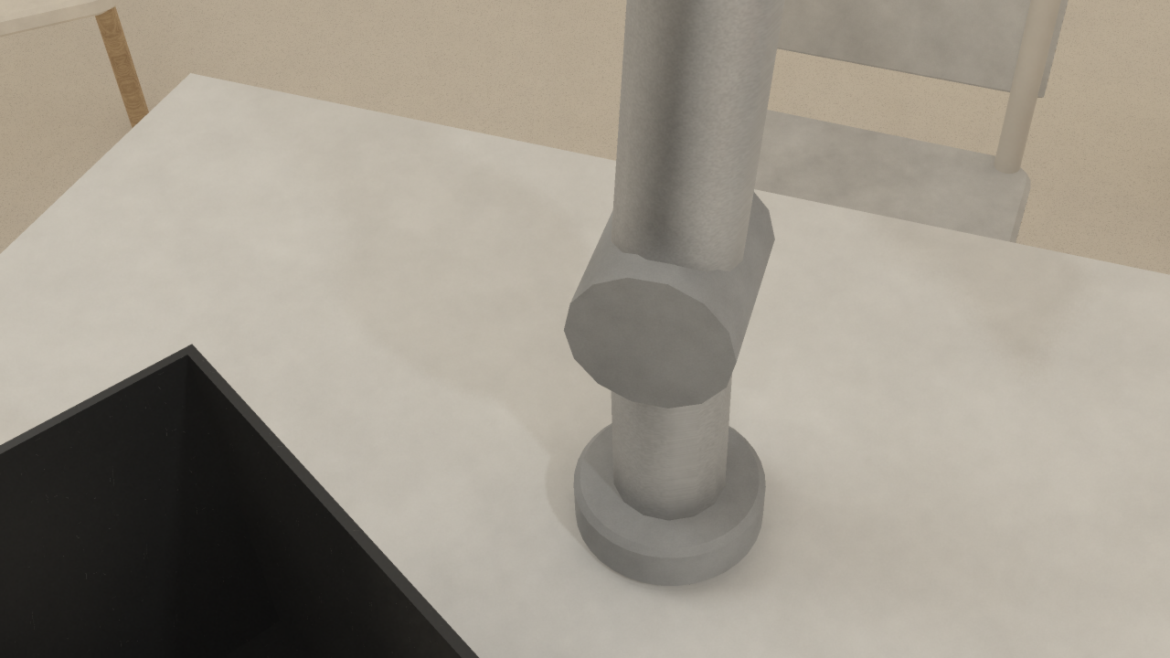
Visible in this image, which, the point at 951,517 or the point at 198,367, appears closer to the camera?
the point at 198,367

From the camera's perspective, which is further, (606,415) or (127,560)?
(606,415)

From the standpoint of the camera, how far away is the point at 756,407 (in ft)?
2.853

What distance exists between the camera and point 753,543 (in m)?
0.784

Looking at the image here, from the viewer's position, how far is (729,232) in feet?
2.034

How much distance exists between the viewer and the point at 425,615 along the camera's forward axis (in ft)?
1.639

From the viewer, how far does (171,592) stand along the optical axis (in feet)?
2.241

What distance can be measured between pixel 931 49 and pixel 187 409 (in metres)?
1.000

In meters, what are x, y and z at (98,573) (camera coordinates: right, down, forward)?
(-0.236, 0.119, 0.641)

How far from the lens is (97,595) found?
64.9 centimetres

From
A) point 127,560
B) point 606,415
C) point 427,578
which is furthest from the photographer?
point 606,415

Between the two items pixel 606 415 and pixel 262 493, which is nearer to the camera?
pixel 262 493

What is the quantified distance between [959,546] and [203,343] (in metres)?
0.526

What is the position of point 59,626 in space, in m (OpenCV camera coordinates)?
(-0.256, 0.145, 0.643)

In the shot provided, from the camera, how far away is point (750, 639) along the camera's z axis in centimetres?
74.4

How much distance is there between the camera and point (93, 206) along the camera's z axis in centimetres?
104.6

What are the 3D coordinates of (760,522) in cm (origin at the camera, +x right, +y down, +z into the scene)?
(10.5, 11.5, 78.7)

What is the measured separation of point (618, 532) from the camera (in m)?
0.757

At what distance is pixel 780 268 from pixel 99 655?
533 millimetres

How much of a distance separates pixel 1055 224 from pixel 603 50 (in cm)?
88.8

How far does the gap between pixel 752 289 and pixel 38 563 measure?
36.4 cm

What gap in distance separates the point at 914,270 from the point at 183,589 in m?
0.555

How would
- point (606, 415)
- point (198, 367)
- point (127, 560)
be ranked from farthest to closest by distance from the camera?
point (606, 415) → point (127, 560) → point (198, 367)
